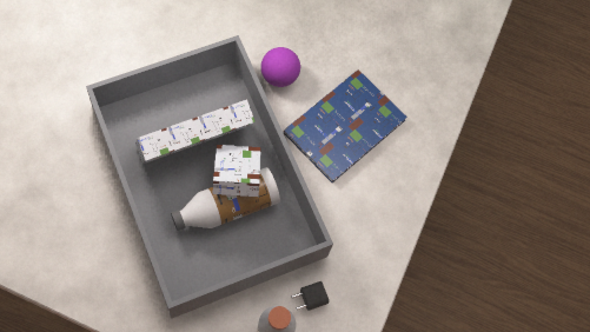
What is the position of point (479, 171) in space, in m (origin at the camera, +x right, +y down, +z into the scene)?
(0.500, 0.014, 2.365)

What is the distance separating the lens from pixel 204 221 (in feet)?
4.32

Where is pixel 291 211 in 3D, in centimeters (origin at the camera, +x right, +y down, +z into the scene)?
(-0.6, 7.2, 138.2)

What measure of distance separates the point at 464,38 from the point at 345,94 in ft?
0.82

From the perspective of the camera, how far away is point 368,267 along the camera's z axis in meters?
1.36

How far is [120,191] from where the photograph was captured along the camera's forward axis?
4.501 ft

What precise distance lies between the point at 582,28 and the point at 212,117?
1.60 meters

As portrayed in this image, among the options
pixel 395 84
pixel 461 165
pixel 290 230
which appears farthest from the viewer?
pixel 461 165

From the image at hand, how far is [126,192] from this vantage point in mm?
1294

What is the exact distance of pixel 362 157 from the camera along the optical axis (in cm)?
142.8

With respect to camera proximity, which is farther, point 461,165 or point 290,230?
point 461,165

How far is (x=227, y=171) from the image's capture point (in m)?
1.30

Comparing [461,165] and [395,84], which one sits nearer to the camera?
[395,84]

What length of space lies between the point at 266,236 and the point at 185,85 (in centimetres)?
29.4

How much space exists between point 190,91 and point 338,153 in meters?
0.27

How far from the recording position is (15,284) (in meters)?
1.30

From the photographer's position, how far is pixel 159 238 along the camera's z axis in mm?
1347
